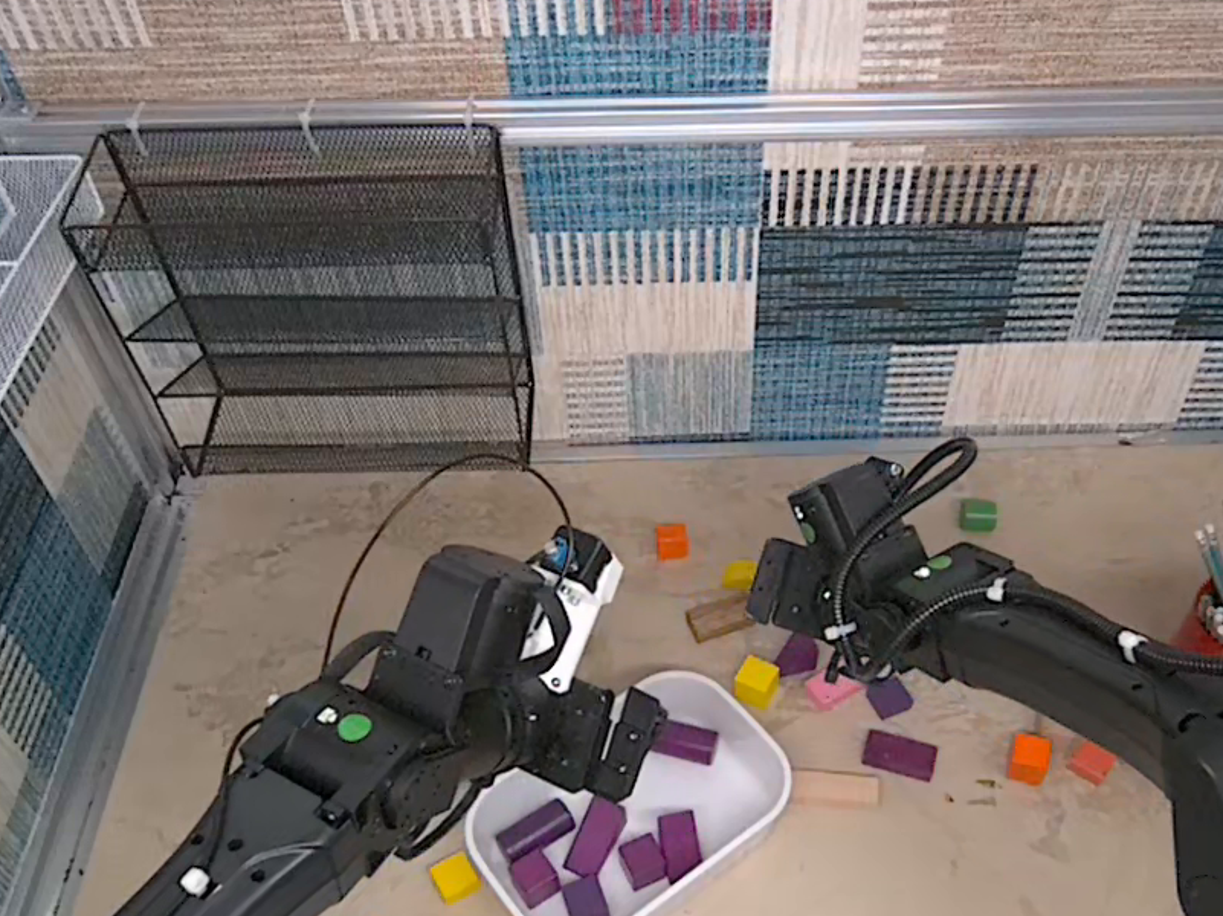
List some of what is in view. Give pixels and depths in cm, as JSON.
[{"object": "small yellow cube block", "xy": [458, 881], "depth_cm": 88.0}, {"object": "black wire mesh shelf", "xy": [242, 263], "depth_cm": 108.0}]
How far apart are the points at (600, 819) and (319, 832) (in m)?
0.460
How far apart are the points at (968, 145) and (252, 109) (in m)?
0.605
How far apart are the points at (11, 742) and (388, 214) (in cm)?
56.4
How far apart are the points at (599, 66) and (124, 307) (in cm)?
52.1
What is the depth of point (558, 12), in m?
0.905
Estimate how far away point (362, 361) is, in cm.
117.3
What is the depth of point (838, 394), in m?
1.229
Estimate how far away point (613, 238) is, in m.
1.082
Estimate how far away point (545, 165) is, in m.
1.015
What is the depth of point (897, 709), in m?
1.030
